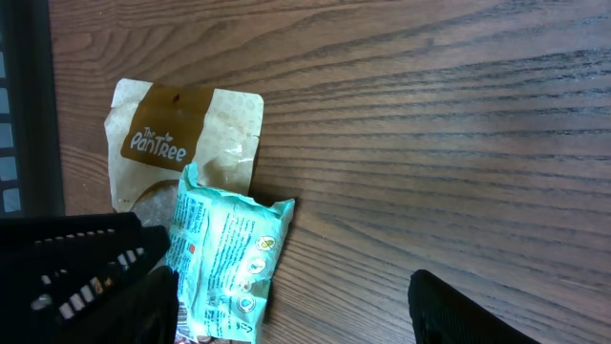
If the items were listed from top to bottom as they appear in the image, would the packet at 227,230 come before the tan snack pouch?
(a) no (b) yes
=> a
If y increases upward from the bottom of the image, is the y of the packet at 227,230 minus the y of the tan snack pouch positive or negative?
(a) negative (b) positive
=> a
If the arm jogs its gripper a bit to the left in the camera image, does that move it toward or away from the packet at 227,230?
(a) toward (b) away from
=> a
